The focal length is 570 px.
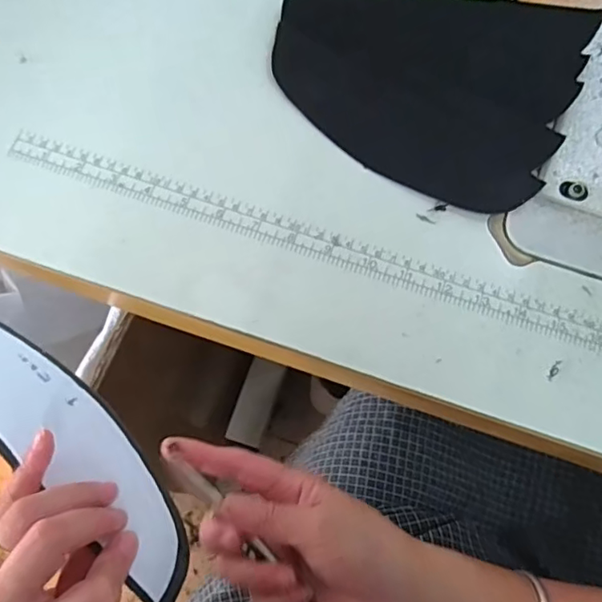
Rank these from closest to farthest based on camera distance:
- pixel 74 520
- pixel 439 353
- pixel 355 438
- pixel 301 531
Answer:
1. pixel 74 520
2. pixel 301 531
3. pixel 439 353
4. pixel 355 438

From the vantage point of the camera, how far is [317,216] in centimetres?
38.2

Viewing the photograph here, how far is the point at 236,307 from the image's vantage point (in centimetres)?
36.6

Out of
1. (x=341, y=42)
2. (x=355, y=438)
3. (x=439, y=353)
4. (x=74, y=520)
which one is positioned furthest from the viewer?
(x=355, y=438)

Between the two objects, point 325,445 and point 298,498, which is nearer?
point 298,498

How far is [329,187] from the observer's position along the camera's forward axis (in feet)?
1.274

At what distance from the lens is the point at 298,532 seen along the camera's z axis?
305mm

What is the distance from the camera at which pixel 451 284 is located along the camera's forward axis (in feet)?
1.209

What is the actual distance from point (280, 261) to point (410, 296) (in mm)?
87

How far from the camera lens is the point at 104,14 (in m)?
0.430

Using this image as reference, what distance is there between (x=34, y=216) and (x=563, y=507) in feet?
1.663

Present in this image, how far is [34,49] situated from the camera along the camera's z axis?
16.48 inches

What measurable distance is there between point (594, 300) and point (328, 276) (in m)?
0.172

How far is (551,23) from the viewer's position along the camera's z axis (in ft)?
1.294

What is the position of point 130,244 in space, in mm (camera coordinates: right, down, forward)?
(-111, -37, 377)

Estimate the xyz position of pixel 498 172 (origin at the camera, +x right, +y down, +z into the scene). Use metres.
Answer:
(0.132, -0.085, 0.381)

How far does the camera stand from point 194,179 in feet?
1.276

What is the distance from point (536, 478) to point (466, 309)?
27.0 cm

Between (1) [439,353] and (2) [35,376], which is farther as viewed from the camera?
(1) [439,353]

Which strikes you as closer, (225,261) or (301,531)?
(301,531)

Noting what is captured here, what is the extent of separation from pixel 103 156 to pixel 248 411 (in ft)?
2.128

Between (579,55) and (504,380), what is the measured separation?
0.228 metres

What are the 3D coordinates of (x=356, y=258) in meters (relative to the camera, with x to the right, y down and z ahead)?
(0.036, -0.027, 0.374)
